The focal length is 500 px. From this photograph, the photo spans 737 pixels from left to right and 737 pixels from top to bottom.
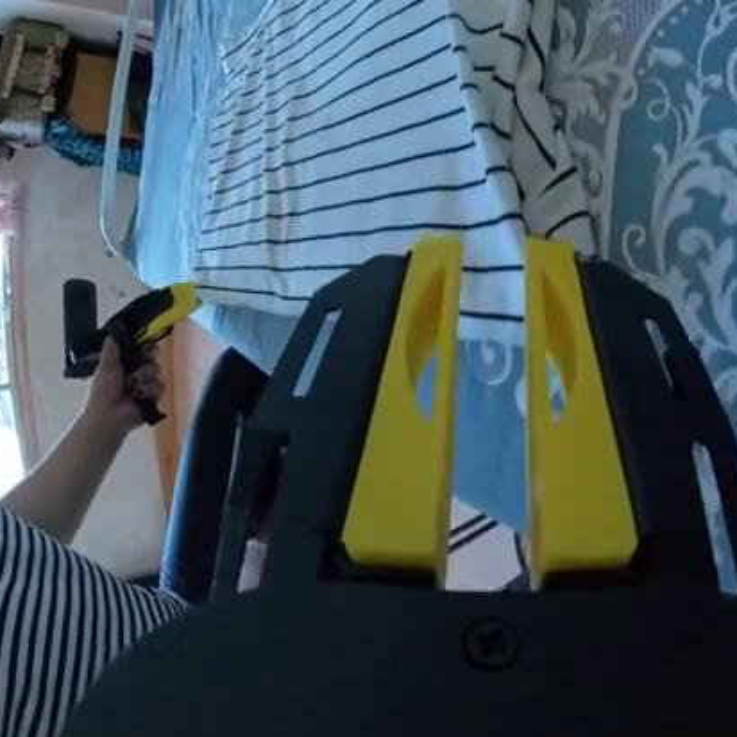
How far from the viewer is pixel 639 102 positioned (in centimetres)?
24.3

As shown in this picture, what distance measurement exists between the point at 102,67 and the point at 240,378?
3.47 metres

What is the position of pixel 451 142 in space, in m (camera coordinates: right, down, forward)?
(0.064, -0.185, 0.378)

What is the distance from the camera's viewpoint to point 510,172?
1.010 ft

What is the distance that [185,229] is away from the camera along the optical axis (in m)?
1.17

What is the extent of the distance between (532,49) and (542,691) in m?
0.36

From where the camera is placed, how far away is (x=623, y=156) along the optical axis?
0.26 metres

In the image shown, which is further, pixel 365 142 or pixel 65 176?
pixel 65 176

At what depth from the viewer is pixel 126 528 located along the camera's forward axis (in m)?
4.71

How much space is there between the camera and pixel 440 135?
388 mm

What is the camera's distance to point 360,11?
466mm

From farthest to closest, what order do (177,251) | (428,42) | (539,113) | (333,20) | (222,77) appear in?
(177,251)
(222,77)
(333,20)
(428,42)
(539,113)

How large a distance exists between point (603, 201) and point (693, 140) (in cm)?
7.0

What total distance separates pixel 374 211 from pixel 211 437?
529mm

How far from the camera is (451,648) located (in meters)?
0.05

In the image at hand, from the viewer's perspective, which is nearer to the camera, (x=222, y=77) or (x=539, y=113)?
(x=539, y=113)

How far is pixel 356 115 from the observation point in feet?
1.62

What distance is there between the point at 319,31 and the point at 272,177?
0.21m

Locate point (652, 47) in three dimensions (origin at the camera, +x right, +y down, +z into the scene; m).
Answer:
(0.168, -0.194, 0.227)

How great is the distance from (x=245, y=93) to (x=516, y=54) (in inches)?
24.85

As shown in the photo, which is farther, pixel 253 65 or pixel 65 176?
pixel 65 176

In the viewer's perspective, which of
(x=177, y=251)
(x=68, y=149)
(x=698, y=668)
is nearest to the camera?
(x=698, y=668)

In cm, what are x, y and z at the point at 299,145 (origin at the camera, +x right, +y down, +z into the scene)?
(-10.0, -28.2, 61.2)
